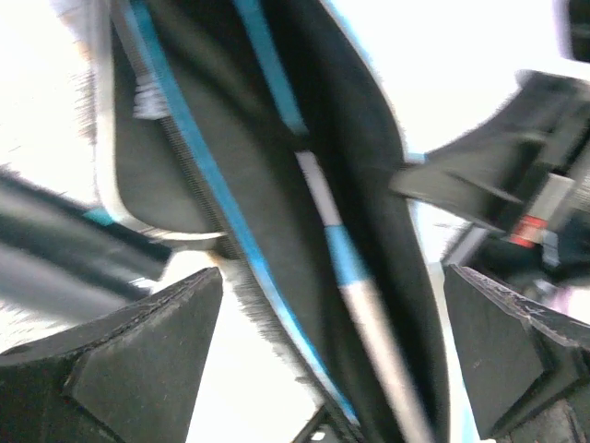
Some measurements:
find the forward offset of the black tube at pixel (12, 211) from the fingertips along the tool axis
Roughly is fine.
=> 5 cm
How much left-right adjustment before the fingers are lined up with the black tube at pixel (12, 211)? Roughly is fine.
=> Left 16 cm
